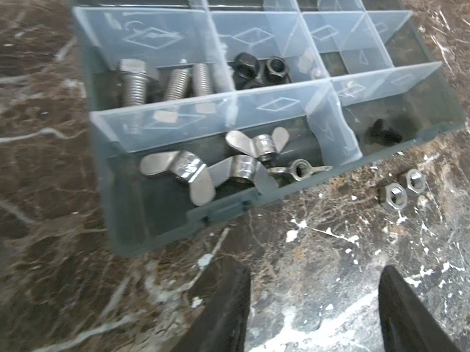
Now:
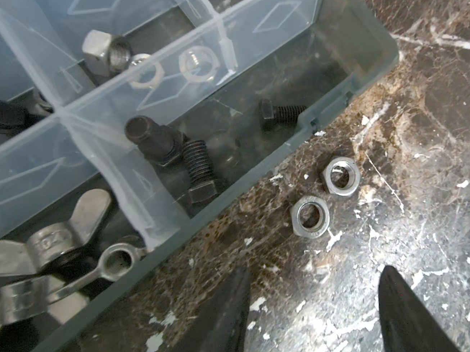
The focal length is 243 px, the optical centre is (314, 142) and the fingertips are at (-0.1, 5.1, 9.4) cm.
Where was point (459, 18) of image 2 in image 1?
out of view
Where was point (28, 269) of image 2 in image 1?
[252, 153]
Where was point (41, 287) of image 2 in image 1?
[255, 165]
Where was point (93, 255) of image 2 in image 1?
[272, 164]
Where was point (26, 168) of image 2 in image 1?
[293, 97]
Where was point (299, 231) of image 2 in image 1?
[390, 203]
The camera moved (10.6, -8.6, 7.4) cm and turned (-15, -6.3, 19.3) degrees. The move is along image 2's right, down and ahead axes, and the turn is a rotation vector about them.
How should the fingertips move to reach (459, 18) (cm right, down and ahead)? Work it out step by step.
Match in image 1: out of view, so can't triangulate
Depth ≈ 21.4 cm
Right of the camera ≈ 12.8 cm
Down from the camera ≈ -10.3 cm
From the fingertips = (right, down, depth) − fingertips = (12.8, -10.3, 21.4) − (-0.1, 5.1, 9.4) = (12.9, -15.4, 12.0) cm
Would closing now pinch that exact spot? no
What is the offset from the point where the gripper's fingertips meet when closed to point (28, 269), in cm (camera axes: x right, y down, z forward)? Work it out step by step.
Match in image 1: (252, 153)
Lens distortion: small
Without the rotation = (252, 153) rotated by (15, 6.3, -19.3) degrees = (275, 106)
Shift in x = 275 − 28 = 247 px
Pixels from centre = 275 − 314 = -39 px
Depth = (focal length × move right − pixels from centre × move ahead) ÷ shift = (243 × 10.6 − (-39) × 7.4) ÷ 247 = (2575.8 − (-288.6)) ÷ 247 = 2864.4 ÷ 247 = 11.6 cm
Right of the camera ≈ -13.7 cm
Down from the camera ≈ 5.7 cm
From the fingertips = (right, down, depth) − fingertips = (-13.7, 5.7, 11.6) − (-0.1, 5.1, 9.4) = (-13.6, 0.6, 2.2) cm
Would closing now pinch that exact spot? no
